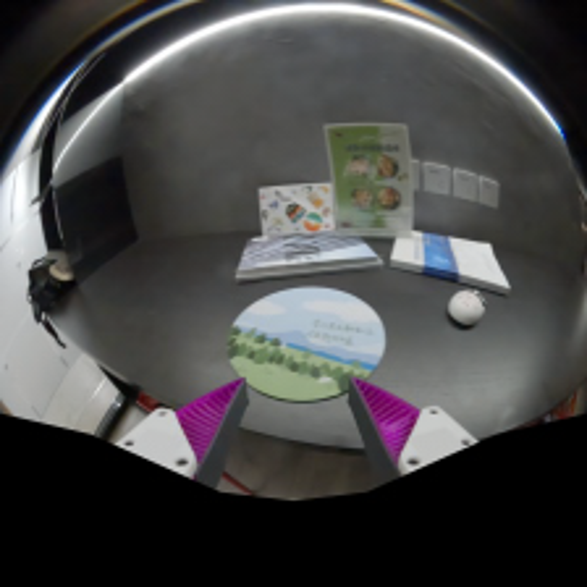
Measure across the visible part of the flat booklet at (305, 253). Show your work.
Physical size ≈ 31.0 cm
Endpoints: (240, 260), (370, 247)
Apparent size = √((370 − 240)² + (260 − 247)²) = 131 px
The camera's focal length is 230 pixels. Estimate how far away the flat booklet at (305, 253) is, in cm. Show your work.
Depth = focal length × physical size ÷ apparent size = 230 × 31.0 ÷ 131 = 54.4 cm
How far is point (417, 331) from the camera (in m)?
0.292
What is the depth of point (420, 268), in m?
0.420
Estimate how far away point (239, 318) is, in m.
0.350
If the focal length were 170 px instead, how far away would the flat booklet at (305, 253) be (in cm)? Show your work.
Depth = focal length × physical size ÷ apparent size = 170 × 31.0 ÷ 131 = 40.2 cm
